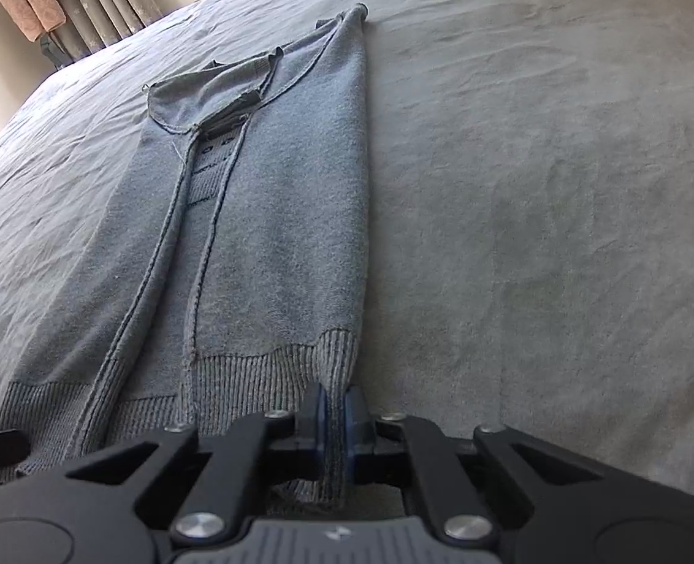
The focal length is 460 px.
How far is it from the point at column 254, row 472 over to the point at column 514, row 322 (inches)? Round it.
5
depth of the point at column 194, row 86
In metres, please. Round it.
0.50
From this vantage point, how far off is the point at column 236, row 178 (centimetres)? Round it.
31
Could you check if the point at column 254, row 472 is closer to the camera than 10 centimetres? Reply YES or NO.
YES
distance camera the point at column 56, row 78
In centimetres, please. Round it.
147
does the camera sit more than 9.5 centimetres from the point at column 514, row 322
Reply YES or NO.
YES
